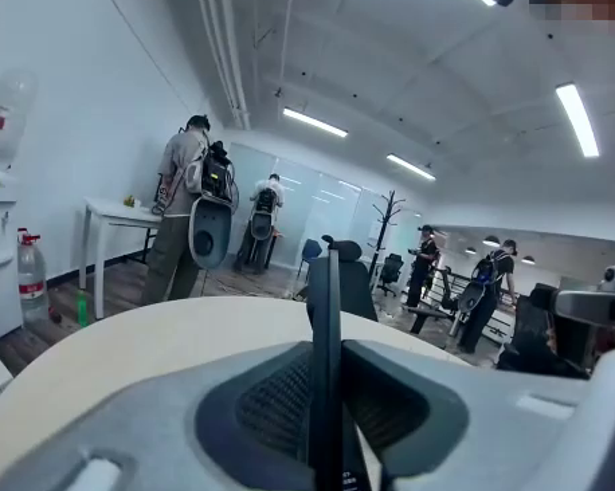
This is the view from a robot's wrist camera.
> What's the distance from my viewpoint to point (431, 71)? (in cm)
210.8 centimeters.
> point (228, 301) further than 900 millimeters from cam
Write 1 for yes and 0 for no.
0
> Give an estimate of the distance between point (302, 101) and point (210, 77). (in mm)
1917 millimeters.
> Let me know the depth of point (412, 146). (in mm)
4015 millimeters.
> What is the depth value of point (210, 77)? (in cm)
247.9 centimeters.
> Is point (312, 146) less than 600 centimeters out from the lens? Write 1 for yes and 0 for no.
1
